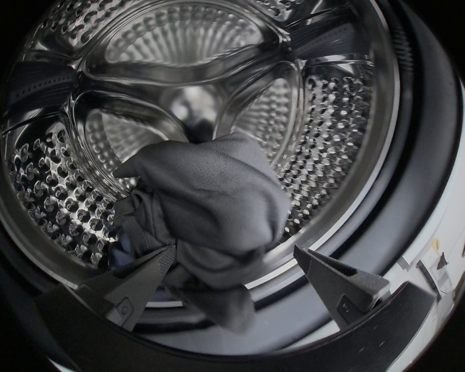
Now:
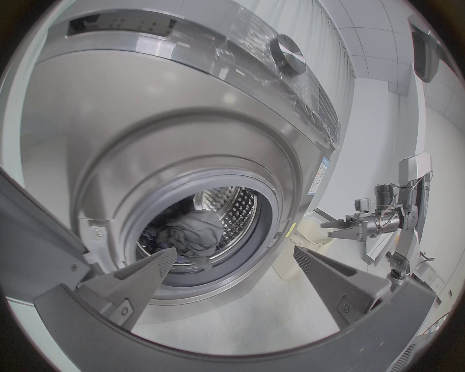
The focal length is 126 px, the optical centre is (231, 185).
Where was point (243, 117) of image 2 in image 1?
out of view
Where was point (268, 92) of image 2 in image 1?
out of view
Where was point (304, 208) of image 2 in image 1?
out of view
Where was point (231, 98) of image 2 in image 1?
out of view
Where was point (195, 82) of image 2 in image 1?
out of view
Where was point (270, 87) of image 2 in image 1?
out of view
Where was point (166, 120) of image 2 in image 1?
out of view
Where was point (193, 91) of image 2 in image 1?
out of view
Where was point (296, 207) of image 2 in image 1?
out of view
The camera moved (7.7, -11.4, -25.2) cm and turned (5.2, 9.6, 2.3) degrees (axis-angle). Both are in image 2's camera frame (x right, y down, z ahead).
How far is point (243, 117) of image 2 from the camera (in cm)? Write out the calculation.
Same point in image 1: out of view, so can't triangulate
Depth by eye ≈ 13.3 cm
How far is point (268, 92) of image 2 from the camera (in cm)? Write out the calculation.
Same point in image 1: out of view, so can't triangulate
Depth by eye ≈ 12.6 cm
